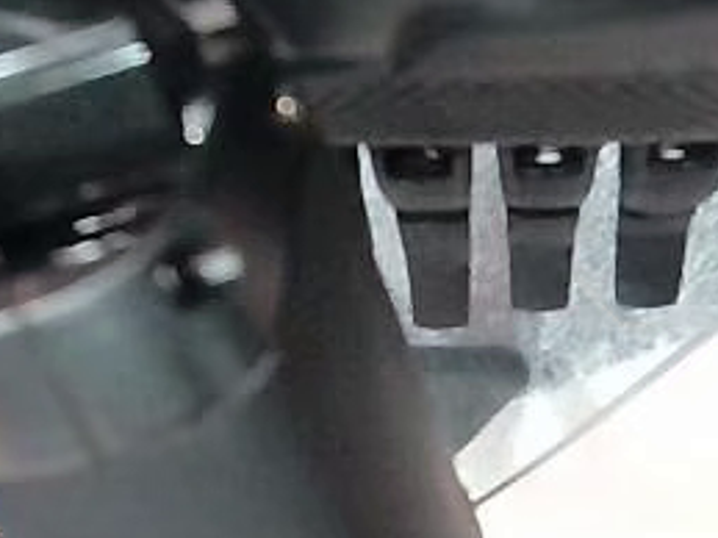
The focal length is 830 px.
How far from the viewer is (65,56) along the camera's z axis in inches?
2.27

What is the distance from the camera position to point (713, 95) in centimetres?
6.3

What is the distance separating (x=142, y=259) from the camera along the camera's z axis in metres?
0.05

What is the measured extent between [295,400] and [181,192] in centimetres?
1.5

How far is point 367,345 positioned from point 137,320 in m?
0.02

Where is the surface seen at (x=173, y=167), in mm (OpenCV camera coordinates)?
(-12, -6, 58)

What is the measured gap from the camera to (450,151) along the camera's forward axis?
0.13m

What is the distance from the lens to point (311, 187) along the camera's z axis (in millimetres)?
63

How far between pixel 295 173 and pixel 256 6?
0.036 ft

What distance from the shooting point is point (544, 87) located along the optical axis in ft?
0.21

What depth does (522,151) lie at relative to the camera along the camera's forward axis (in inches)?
5.54

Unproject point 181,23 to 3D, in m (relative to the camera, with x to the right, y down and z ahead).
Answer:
(-0.011, -0.016, 0.059)

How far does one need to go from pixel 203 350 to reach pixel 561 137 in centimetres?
3.7

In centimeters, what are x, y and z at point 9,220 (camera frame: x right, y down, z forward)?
(-2.3, -0.3, 5.9)

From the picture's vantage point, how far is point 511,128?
0.232 ft

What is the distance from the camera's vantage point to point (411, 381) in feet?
0.22

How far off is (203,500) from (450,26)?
36 millimetres
